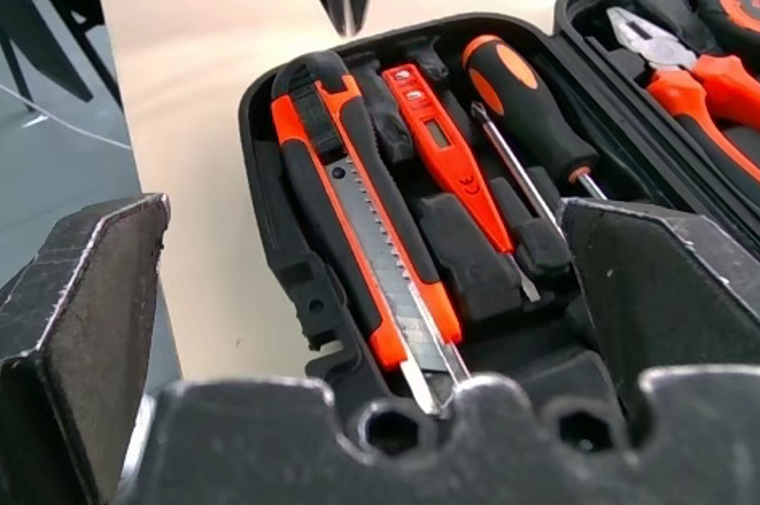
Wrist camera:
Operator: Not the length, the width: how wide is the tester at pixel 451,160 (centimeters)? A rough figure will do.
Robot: 2 cm.
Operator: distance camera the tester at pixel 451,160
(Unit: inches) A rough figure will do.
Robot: 10 in.
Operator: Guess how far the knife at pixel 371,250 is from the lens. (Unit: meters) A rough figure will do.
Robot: 0.22 m.
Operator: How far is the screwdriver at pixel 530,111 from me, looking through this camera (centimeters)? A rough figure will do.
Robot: 26 cm.
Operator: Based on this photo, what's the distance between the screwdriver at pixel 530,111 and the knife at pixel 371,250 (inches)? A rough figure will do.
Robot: 4 in.
